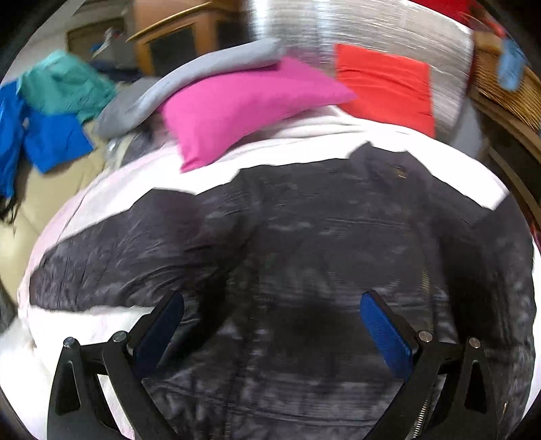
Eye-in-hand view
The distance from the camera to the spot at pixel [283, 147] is 37.4 centimetres.
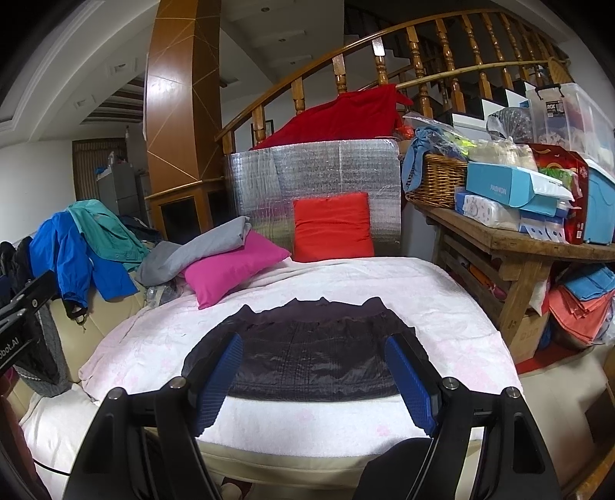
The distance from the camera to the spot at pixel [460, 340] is 49.6 centimetres.
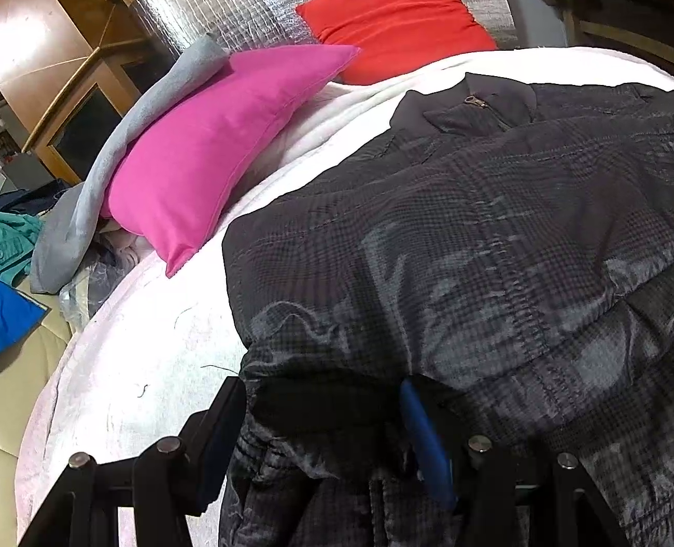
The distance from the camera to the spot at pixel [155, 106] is 31.3 centimetres.
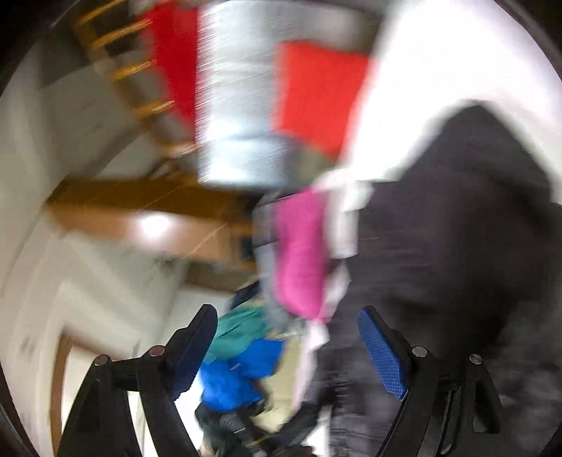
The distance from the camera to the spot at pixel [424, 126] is 24.3 centimetres.
